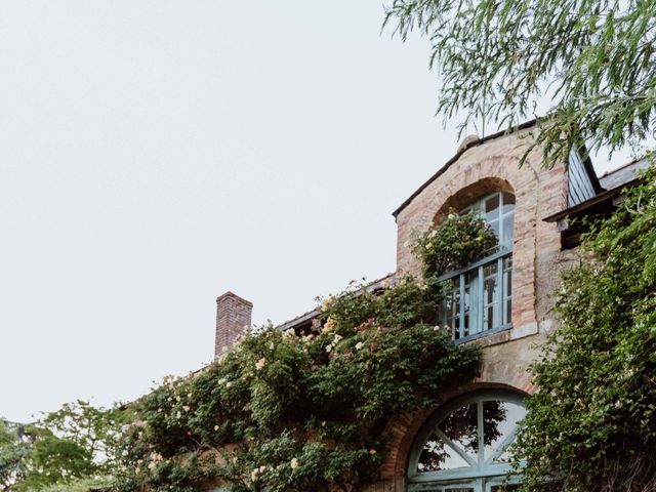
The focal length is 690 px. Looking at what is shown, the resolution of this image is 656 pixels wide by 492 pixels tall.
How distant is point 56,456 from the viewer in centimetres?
1766

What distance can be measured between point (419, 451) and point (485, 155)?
4458 millimetres

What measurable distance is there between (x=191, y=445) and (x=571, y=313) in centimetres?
872

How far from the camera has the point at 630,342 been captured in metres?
6.22

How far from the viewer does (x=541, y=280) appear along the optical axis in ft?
28.5

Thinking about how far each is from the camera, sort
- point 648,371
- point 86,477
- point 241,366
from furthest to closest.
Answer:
1. point 86,477
2. point 241,366
3. point 648,371

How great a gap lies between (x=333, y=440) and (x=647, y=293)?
16.8ft

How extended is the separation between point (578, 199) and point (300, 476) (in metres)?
5.48

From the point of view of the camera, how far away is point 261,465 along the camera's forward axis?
10.6 metres

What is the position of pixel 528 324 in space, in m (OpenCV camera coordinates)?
(2.50, 0.98, 8.55)

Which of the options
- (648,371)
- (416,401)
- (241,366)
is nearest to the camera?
(648,371)

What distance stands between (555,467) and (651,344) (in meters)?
1.74

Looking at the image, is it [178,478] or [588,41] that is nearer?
[588,41]

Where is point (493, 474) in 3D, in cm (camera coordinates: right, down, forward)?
(207, 285, 855)

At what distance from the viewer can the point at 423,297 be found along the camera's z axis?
996 centimetres

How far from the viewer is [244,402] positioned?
12102 mm

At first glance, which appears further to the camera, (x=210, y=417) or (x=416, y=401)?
(x=210, y=417)

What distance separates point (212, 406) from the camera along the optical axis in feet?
40.7

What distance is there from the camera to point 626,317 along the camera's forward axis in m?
6.75

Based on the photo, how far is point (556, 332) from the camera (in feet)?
24.7

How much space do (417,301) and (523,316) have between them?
1.69 m

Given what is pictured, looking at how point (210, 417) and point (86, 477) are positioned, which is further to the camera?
point (86, 477)

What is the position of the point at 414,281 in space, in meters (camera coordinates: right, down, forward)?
(1.29, 0.53, 10.25)
